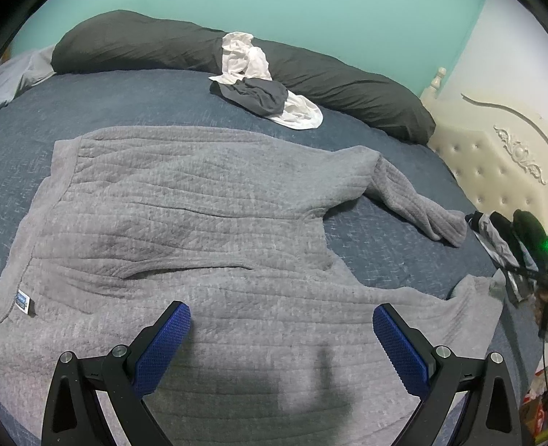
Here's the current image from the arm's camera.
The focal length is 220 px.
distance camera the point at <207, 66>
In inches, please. 23.5 inches.
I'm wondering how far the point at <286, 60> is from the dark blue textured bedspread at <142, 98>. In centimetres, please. 56.2 centimetres.
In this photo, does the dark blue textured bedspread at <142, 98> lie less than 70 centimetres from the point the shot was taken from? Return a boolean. True
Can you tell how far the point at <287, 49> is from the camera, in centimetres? 70.9 centimetres.
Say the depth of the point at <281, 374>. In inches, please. 5.6 inches.
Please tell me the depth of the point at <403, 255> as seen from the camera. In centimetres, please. 31.0 centimetres.
